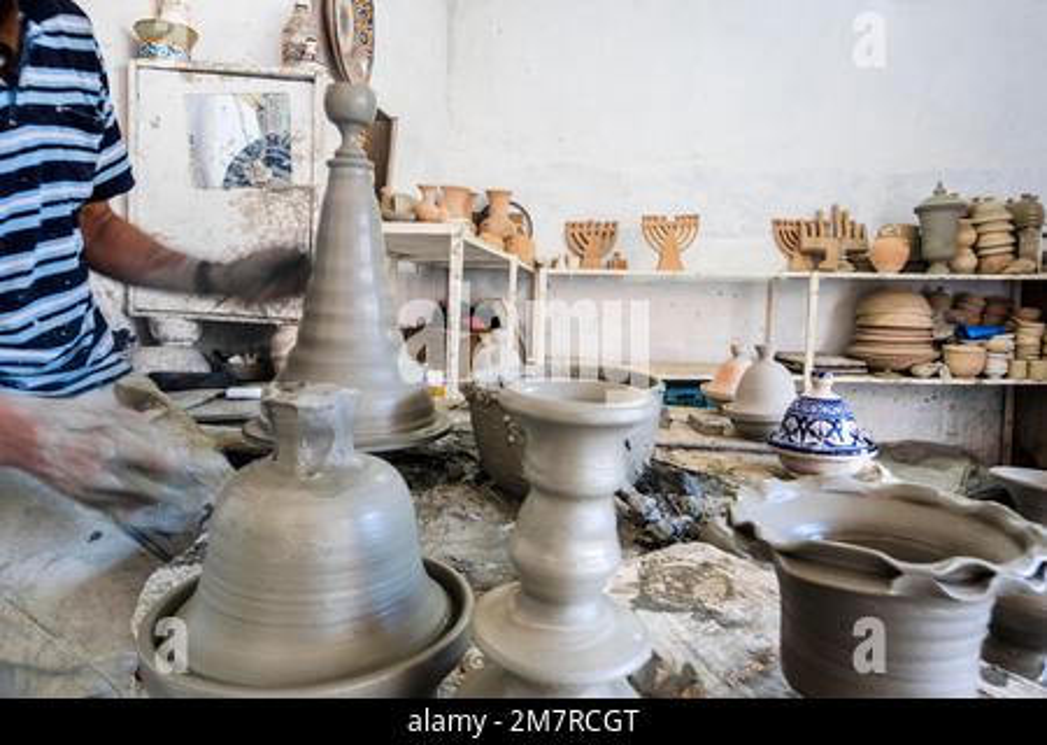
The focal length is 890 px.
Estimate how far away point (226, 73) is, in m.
2.082
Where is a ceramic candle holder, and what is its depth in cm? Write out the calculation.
Position in the image: (564, 550)
Endpoints: (547, 694), (585, 382)
Apparent size = sqrt((585 - 547)^2 + (694 - 382)^2) = 314 px
Physical size ≈ 25.4 cm
Distance = focal length * physical size / apparent size = 890 * 25.4 / 314 = 72.0 cm
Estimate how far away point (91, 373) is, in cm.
167.3
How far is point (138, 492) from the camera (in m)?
1.214
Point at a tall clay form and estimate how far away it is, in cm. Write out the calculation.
Position in the image: (361, 299)
Endpoints: (333, 84), (380, 448)
Apparent size = sqrt((380 - 333)^2 + (448 - 84)^2) = 367 px
Physical size ≈ 50.3 cm
Distance = focal length * physical size / apparent size = 890 * 50.3 / 367 = 122.0 cm
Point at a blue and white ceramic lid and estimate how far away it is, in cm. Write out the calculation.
Position in the image: (822, 424)
Endpoints: (787, 413), (875, 445)
Apparent size = sqrt((875 - 787)^2 + (445 - 413)^2) = 94 px
Physical size ≈ 14.9 cm
Distance = focal length * physical size / apparent size = 890 * 14.9 / 94 = 141.1 cm
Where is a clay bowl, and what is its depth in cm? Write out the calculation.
Position in the image: (354, 687)
Endpoints: (140, 667), (468, 646)
Apparent size = sqrt((468 - 140)^2 + (667 - 646)^2) = 329 px
Physical size ≈ 26.9 cm
Distance = focal length * physical size / apparent size = 890 * 26.9 / 329 = 72.8 cm
